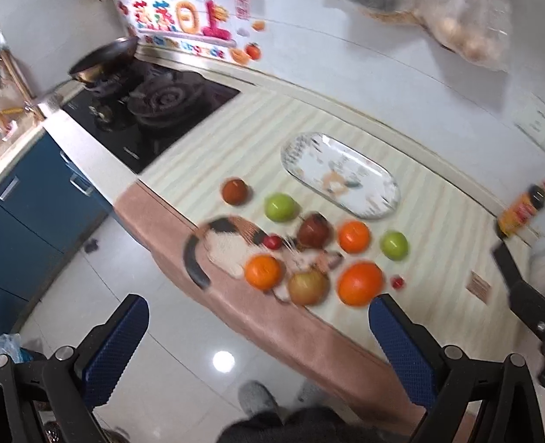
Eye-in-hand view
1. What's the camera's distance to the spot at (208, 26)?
Roughly 27 inches.
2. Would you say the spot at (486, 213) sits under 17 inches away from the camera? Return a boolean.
False
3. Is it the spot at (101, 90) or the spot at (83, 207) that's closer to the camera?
The spot at (101, 90) is in front.
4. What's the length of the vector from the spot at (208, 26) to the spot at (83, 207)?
Just about 45 inches.
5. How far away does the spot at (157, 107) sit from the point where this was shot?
Estimated at 27 inches.
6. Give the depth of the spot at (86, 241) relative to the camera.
The camera is 53 inches from the spot at (86, 241).
